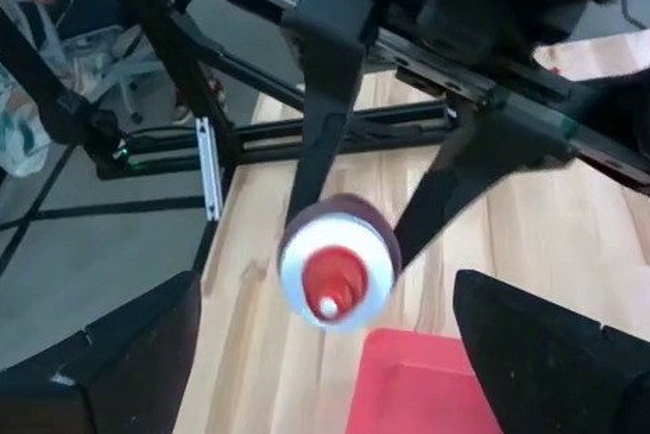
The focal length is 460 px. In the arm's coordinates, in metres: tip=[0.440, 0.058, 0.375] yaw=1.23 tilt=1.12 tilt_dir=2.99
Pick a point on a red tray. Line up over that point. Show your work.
Red tray: pixel (423, 427)
Going straight down, the gripper lands at: (338, 295)
Offset right in the image ≈ -0.022 m, after correcting for the viewing angle (in raw pixels, the point is right of the landing spot)
Offset up in the image ≈ 0.077 m, after correcting for the viewing angle (in raw pixels, the point is below the landing spot)
Image right, in the arm's axes = (cos(yaw), sin(yaw)) = (cos(1.23), sin(1.23)) = (0.334, 0.942)
Image up, in the arm's axes = (-sin(yaw), cos(yaw)) = (-0.942, 0.334)
Move = offset right · image right + offset up · image up = -0.022 · (0.334, 0.942) + 0.077 · (-0.942, 0.334) = (-0.080, 0.005) m
Target = tip + move = (0.440, 0.058) + (-0.080, 0.005) = (0.360, 0.063) m
Length of the move = √((-0.080)² + 0.005²) = 0.080 m
Lined up before moving (within 0.02 m)? 0.080 ≥ 0.02, so no
